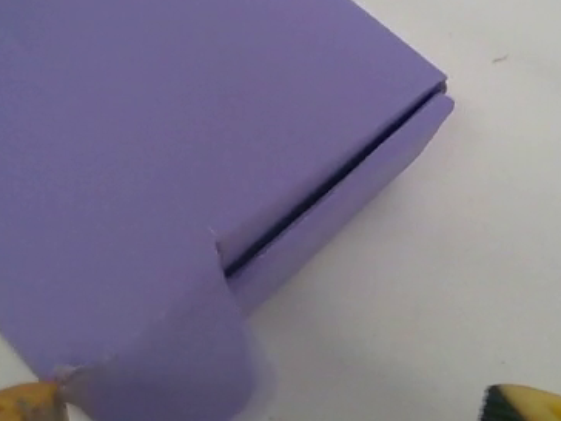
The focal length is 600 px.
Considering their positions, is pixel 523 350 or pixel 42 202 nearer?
pixel 42 202

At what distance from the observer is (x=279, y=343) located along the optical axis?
0.18 meters

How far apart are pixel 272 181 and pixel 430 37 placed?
5.48 inches

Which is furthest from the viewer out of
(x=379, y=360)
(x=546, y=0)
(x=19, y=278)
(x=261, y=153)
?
(x=546, y=0)

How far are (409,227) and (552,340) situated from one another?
0.193 ft

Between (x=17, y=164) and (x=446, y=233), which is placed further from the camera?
(x=446, y=233)

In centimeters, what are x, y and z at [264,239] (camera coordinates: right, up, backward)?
(-0.4, -0.7, -14.5)

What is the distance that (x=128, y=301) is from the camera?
4.89 inches

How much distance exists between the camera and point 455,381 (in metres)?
0.19

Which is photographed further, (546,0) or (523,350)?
(546,0)

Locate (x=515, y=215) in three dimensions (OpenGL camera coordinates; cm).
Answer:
(8.5, -0.2, -21.9)

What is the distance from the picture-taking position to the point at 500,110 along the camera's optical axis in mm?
240

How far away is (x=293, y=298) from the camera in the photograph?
0.620 ft

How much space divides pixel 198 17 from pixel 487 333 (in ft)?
0.44

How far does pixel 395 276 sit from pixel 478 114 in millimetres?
81

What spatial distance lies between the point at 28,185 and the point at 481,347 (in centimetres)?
14.4

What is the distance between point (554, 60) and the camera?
0.847ft

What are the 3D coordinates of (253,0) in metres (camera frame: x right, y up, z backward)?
(-0.008, 0.061, -0.172)

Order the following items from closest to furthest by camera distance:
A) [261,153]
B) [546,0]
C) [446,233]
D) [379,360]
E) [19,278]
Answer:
[19,278]
[261,153]
[379,360]
[446,233]
[546,0]

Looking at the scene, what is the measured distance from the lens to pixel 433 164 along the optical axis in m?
0.22

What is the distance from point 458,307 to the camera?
0.20 m

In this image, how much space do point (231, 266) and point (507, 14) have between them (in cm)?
19.6

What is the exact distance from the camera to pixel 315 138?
0.15 meters
